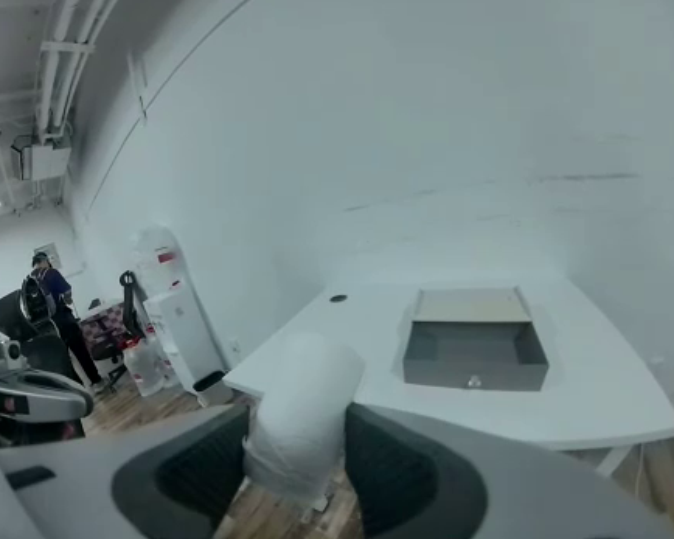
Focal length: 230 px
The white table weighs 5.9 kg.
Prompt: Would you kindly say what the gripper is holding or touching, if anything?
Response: The gripper appears to be holding a white, rounded, roll-like object between its dark jaws.

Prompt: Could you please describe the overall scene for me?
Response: The view shows an indoor workspace with a white table against a plain, scuffed white wall, and an open grey container on the table. A gripper is in the foreground with a white object between its jaws. On the left, a person stands in the background near various pieces of equipment, with pipes running along the ceiling above.

Prompt: What is the distance between the camera and pixel (449,291)?
Response: 21.7 inches.

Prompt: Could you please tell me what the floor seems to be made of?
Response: Wood or wood-look planks

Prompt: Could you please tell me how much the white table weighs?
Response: The white table weighs 5.9 kg.

